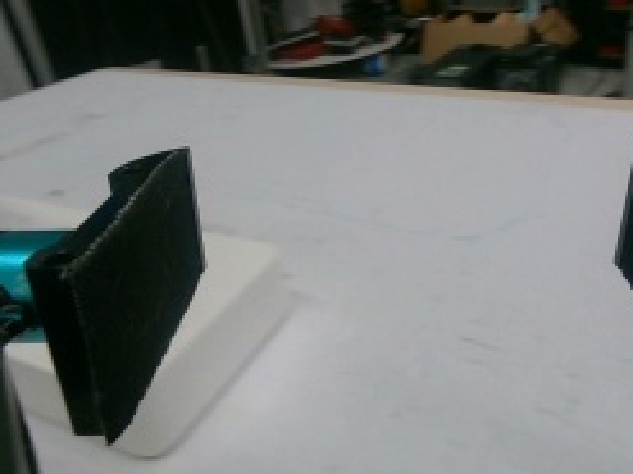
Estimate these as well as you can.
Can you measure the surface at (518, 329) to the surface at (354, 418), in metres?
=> about 0.073 metres
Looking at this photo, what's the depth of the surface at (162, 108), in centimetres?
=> about 53.4 centimetres
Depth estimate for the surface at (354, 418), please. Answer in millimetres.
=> about 188 millimetres
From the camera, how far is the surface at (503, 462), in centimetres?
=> about 16.5 centimetres
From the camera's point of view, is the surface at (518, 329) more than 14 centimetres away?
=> yep
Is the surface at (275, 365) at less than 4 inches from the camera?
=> nope
